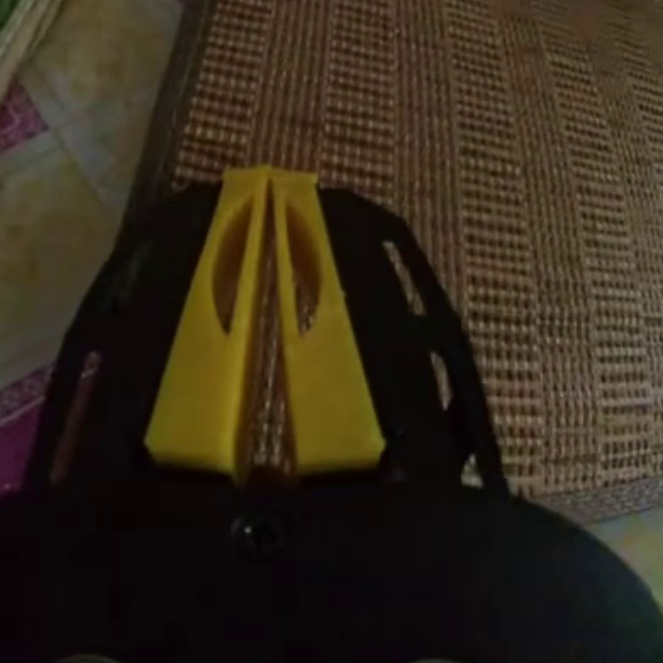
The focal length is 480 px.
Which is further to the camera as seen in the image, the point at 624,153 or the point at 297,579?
the point at 624,153

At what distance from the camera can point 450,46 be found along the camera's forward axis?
0.244 meters

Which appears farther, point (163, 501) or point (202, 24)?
point (202, 24)

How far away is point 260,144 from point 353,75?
6.8cm

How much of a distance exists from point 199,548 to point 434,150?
0.720ft

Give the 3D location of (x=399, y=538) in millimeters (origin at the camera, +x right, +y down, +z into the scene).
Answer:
(8, 26, 59)

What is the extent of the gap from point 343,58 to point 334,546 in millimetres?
240

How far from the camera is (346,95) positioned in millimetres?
225

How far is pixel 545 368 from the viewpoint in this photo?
8.63 inches

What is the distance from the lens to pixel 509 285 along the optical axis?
0.732ft

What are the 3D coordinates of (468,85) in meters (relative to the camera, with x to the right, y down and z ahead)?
(0.081, -0.132, 0.241)

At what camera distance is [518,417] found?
212 mm

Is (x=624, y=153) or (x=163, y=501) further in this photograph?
(x=624, y=153)

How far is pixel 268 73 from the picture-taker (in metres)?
0.218

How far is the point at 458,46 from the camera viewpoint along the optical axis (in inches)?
9.64

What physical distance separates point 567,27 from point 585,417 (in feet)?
0.834

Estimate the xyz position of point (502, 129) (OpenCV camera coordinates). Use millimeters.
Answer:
(97, -104, 240)

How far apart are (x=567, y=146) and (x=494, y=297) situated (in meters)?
0.108

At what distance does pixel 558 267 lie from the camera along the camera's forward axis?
0.757 feet

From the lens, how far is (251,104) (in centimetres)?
21.3

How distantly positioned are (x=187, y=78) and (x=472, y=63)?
165mm
